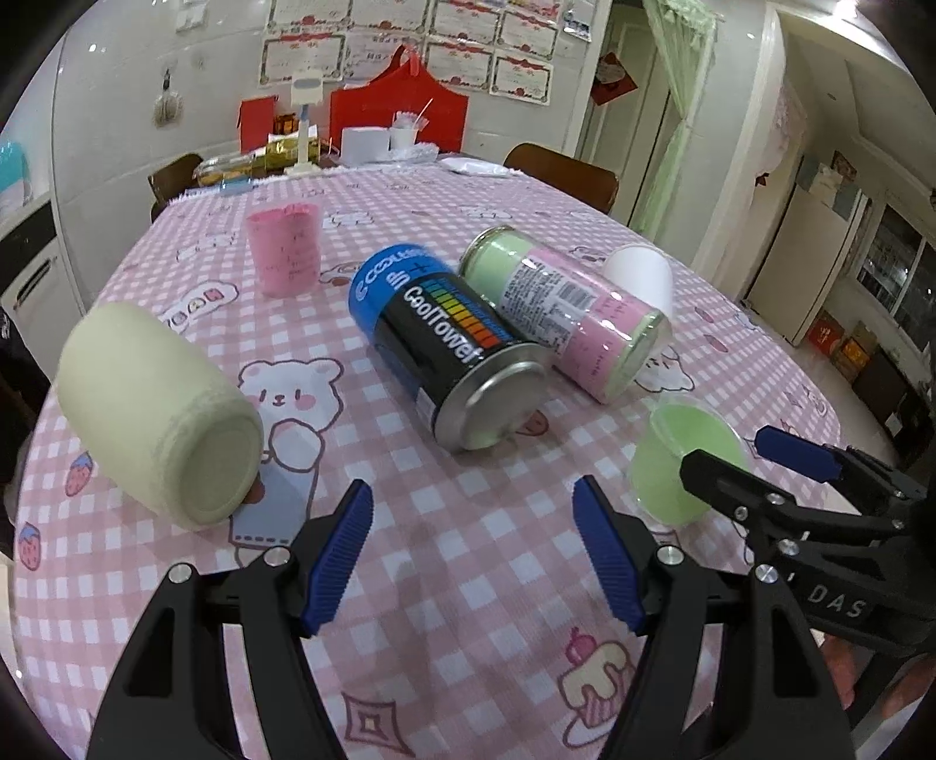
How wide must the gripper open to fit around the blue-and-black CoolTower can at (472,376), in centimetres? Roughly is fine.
5 centimetres
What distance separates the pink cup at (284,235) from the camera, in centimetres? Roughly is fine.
22 centimetres
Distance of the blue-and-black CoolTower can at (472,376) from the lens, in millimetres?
137 millimetres
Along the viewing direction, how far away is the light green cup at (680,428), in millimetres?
167 millimetres
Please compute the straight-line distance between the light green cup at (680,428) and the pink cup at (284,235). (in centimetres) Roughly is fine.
28 centimetres
